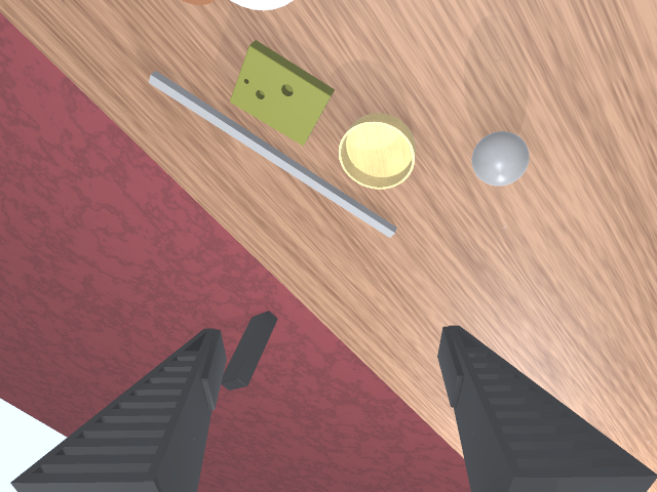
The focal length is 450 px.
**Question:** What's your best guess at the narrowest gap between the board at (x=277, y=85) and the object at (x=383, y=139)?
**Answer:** About 2.4 cm.

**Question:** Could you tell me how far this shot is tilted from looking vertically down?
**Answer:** About 46 deg.

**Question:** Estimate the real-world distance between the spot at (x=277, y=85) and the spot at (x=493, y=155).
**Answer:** About 17.0 cm.

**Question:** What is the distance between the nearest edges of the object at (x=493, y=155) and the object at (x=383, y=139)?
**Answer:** About 4.3 cm.

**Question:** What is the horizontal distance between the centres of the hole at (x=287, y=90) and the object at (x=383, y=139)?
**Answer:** About 8.7 cm.

